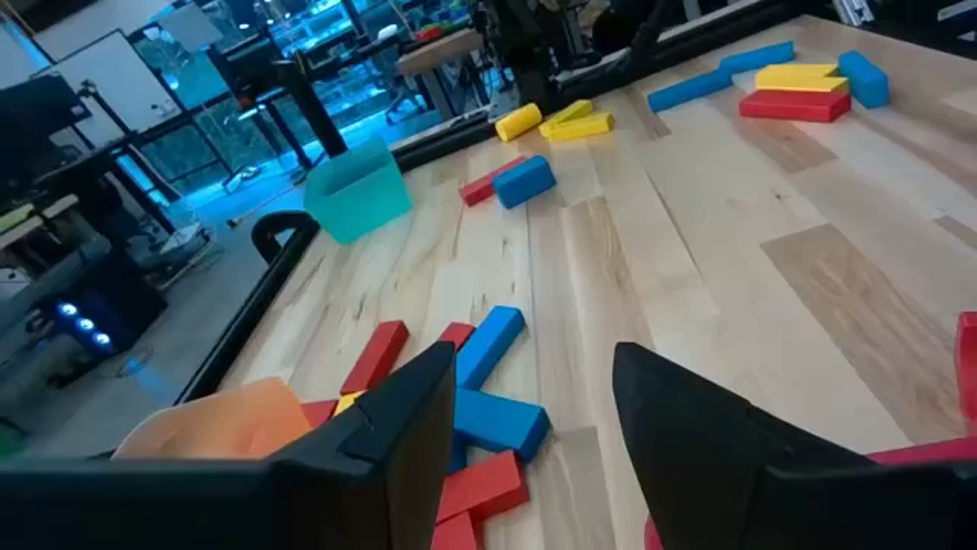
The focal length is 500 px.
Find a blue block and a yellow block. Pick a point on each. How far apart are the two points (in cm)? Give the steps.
Blue block: pixel (527, 177), depth ~ 52.1 cm
Yellow block: pixel (585, 127), depth ~ 60.8 cm
Difference in the image plane ~ 11.2 cm
Depth difference = 60.8 - 52.1 = 8.7 cm
Total distance = sqrt(difference in the image plane**2 + depth difference**2) = sqrt(11.2**2 + 8.7**2) = 14.2 cm
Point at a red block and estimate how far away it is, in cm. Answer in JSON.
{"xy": [374, 364], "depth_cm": 38.4}
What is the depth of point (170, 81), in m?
3.697
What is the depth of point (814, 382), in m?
0.243
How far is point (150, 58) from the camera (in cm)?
360.8
